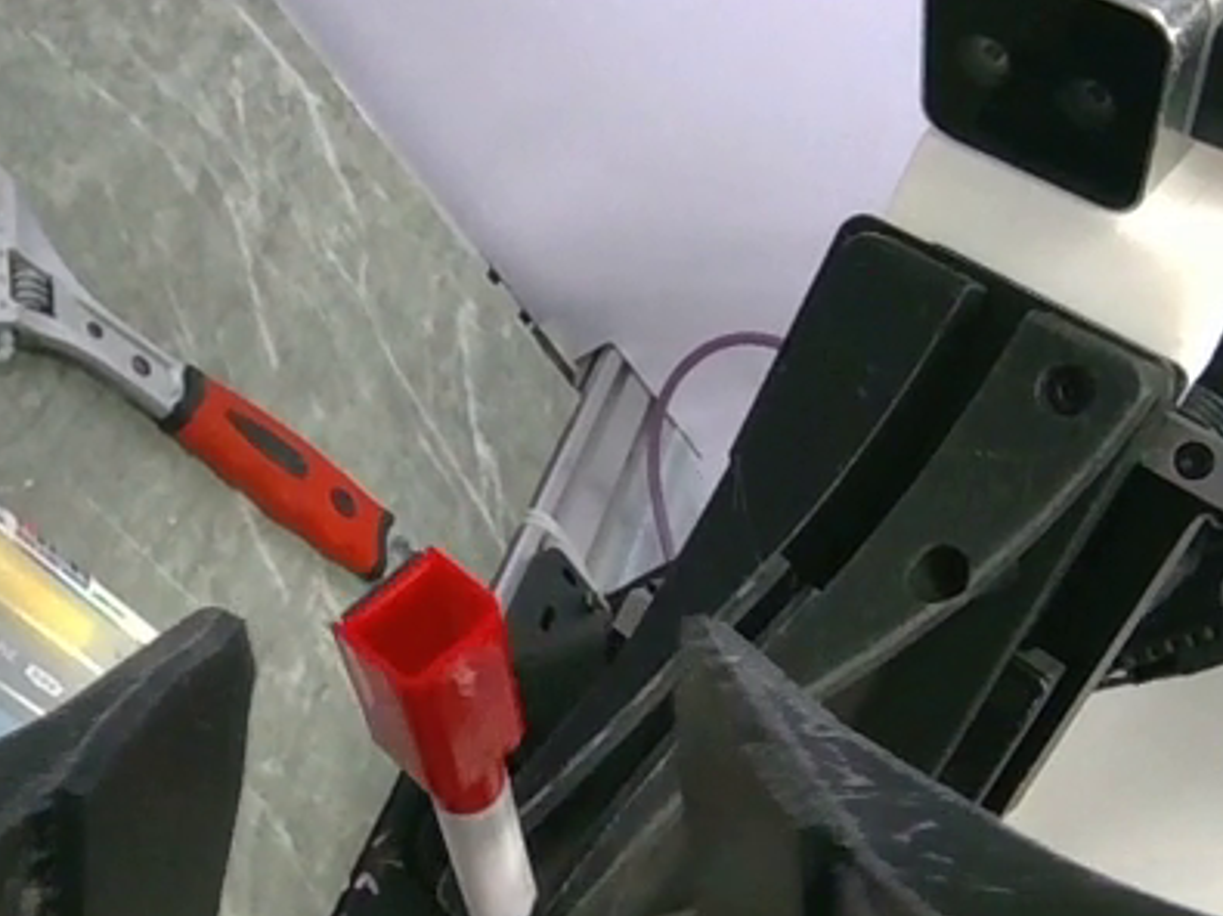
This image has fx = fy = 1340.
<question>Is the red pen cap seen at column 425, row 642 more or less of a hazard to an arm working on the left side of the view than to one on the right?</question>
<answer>More</answer>
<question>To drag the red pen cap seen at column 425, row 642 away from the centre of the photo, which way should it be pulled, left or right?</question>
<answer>Left</answer>
